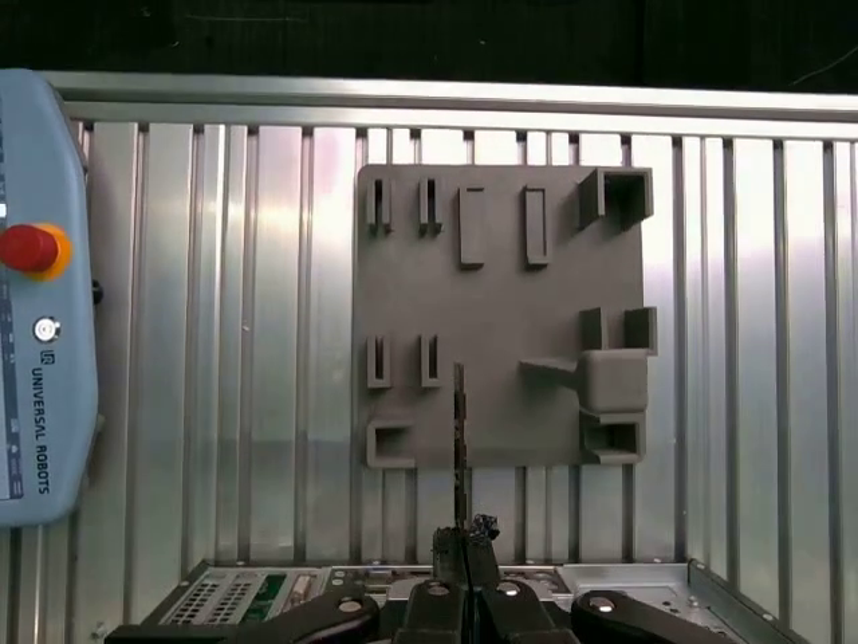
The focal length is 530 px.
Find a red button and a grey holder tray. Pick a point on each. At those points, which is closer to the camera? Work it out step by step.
Red button: pixel (28, 247), depth ≈ 31.6 cm
Grey holder tray: pixel (502, 271), depth ≈ 38.3 cm
Compare the depths: 31.6 < 38.3
Closer to the camera: red button
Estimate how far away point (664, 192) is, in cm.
39.8
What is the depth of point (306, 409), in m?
0.380
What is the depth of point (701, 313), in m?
0.395
